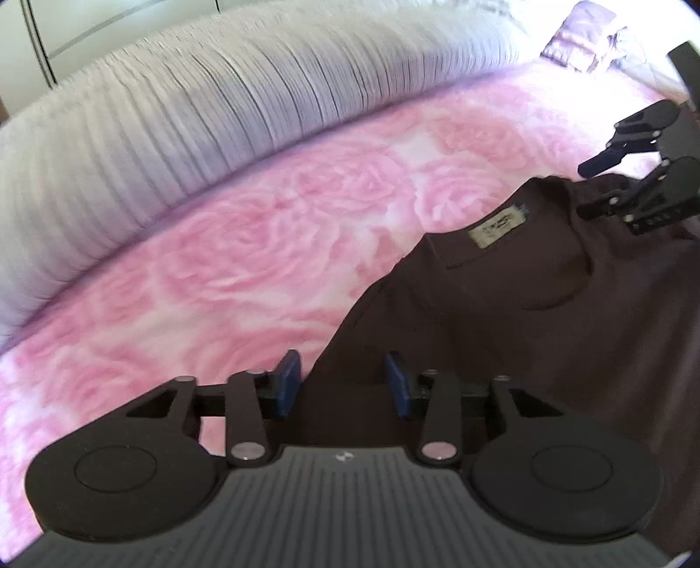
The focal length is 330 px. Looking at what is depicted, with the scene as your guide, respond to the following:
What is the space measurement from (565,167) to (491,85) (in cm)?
21.6

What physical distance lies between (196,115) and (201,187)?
0.218 ft

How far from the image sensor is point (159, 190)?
229mm

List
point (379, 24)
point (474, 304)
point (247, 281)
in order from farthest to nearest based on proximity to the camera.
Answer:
1. point (379, 24)
2. point (247, 281)
3. point (474, 304)

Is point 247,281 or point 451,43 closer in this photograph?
point 247,281

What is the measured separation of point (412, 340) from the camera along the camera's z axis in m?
0.166

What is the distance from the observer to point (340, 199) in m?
0.254

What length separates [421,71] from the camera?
319mm

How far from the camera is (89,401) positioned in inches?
6.34

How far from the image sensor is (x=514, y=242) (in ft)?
0.658

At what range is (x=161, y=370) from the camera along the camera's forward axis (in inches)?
6.94

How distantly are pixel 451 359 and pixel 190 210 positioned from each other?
0.777 feet

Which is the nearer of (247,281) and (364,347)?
(364,347)

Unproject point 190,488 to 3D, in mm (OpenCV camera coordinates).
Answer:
(-29, 37, 46)

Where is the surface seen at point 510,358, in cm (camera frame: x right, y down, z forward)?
(8.4, 3.8, 15.4)

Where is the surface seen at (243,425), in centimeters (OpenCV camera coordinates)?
(-2.6, 3.4, 7.1)

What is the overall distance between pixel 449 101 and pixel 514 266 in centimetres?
28.3

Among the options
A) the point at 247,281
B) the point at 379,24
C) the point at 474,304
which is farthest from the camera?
the point at 379,24

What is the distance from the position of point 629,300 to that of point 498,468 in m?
0.202

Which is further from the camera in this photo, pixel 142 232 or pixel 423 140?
pixel 423 140

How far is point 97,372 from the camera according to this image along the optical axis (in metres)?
0.174

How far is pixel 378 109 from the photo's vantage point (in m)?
0.329

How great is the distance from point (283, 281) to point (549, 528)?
197mm
